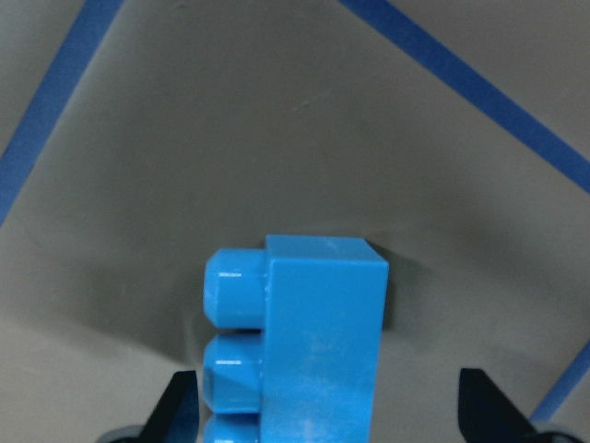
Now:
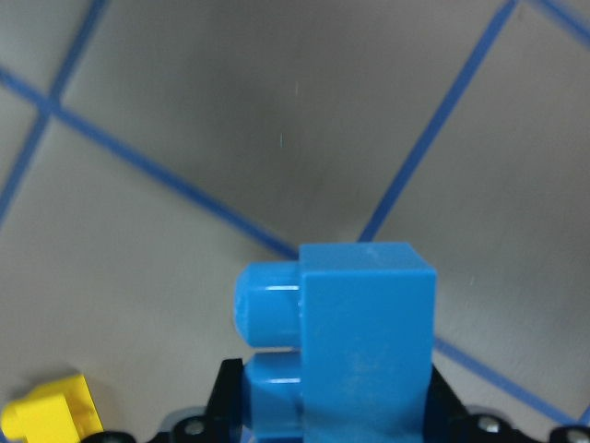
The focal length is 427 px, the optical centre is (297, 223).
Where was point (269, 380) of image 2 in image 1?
moved
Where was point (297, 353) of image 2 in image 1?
moved
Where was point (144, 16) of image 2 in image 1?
out of view
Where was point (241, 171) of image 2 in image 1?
out of view
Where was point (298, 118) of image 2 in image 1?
out of view
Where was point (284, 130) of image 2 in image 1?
out of view
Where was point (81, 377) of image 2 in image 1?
out of view
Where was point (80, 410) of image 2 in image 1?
out of view
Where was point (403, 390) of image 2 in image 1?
moved
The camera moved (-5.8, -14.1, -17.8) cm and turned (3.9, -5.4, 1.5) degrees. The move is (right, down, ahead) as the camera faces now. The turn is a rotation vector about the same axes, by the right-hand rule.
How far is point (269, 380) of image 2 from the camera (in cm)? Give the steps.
In image 1: it moved, so can't triangulate
Estimated depth ≈ 13.4 cm
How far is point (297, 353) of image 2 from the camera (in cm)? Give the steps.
In image 1: it moved, so can't triangulate
Estimated depth ≈ 14.5 cm
